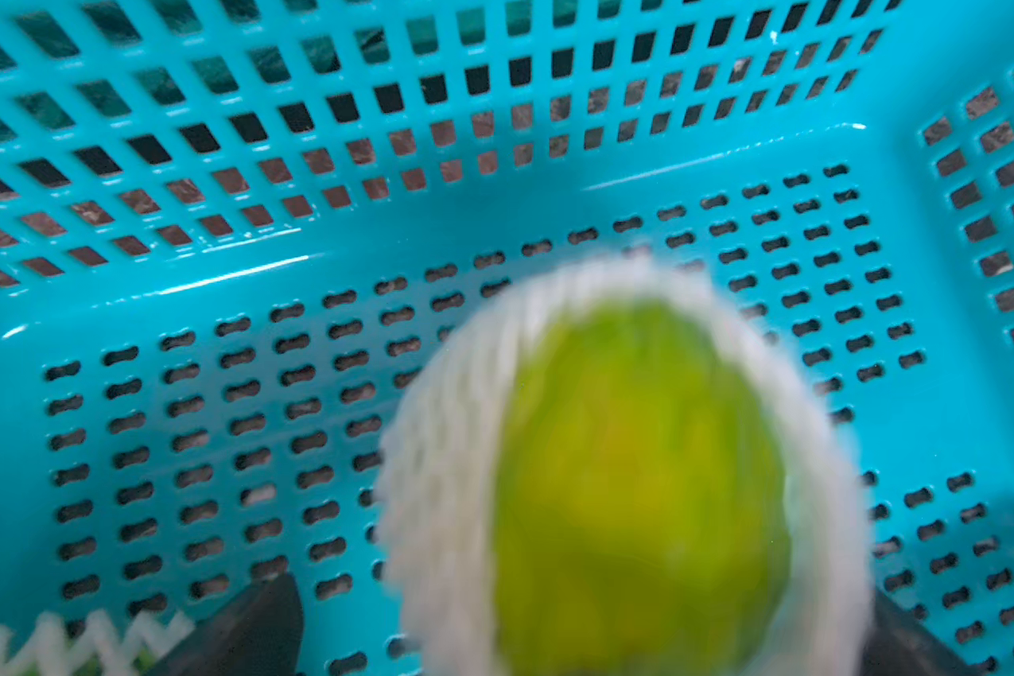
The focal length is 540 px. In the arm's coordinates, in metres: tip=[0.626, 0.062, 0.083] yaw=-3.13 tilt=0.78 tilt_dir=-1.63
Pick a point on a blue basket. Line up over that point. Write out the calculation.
Blue basket: pixel (226, 87)
Spot straight below the gripper: (539, 567)
Gap right in the image ≈ -0.071 m
Gap up in the image ≈ 0.095 m
Image right, in the arm's axes = (cos(yaw), sin(yaw)) = (cos(-3.13), sin(-3.13)) = (-1.000, -0.012)
Image up, in the arm's axes = (-sin(yaw), cos(yaw)) = (0.012, -1.000)
Move = gap right × image right + gap up × image up = -0.071 × (-1.000, -0.012) + 0.095 × (0.012, -1.000) = (0.072, -0.094) m
Goal = tip + move = (0.626, 0.062) + (0.072, -0.094) = (0.698, -0.032) m
Distance to move = √(0.072² + (-0.094)²) = 0.118 m
Lined up before moving (within 0.02 m)? 0.118 ≥ 0.02, so no
